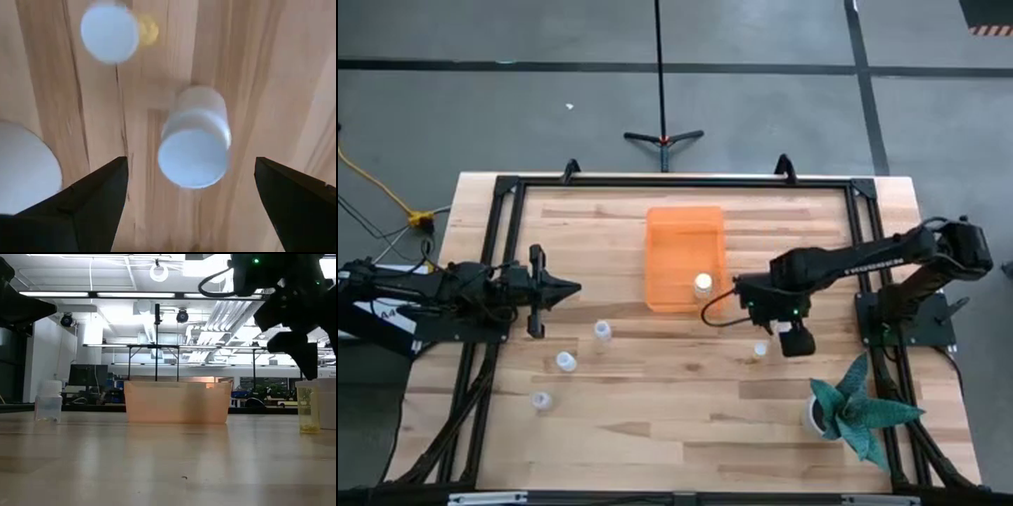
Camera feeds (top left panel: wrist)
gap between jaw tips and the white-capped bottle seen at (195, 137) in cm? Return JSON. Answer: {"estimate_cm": 1.4}
